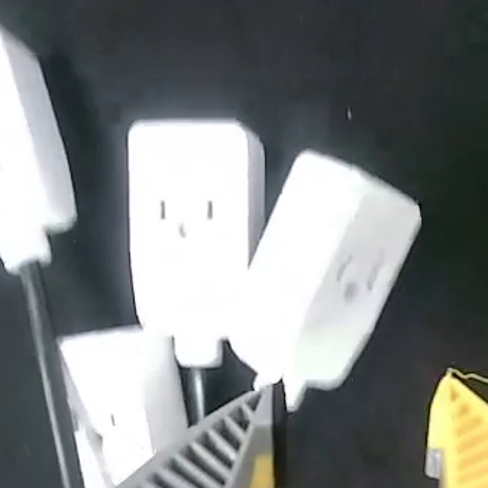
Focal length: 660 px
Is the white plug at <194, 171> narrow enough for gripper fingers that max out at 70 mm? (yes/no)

Yes.

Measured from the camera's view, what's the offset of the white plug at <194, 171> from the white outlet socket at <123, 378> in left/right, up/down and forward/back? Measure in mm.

Right by 17 mm; up by 48 mm; back by 2 mm.

